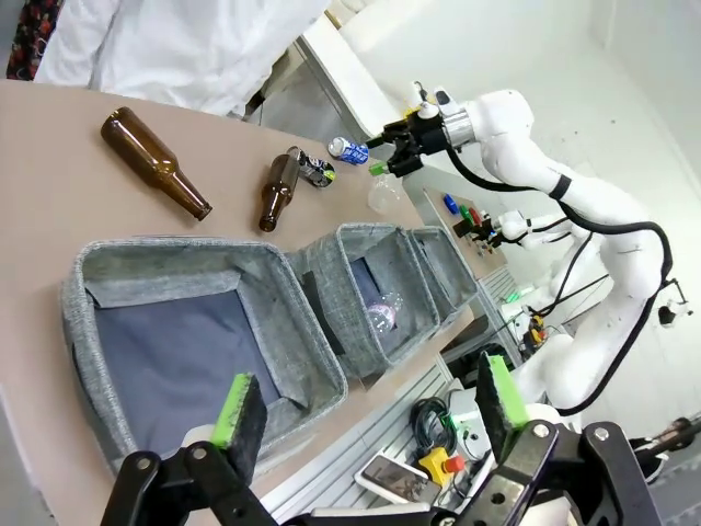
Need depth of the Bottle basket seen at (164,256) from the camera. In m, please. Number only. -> 0.401
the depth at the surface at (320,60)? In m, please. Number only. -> 1.356
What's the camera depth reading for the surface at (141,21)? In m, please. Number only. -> 0.460
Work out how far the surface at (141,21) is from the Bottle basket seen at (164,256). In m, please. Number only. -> 0.384
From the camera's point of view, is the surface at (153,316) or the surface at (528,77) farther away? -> surface at (528,77)
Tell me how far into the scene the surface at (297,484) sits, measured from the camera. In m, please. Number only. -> 0.587
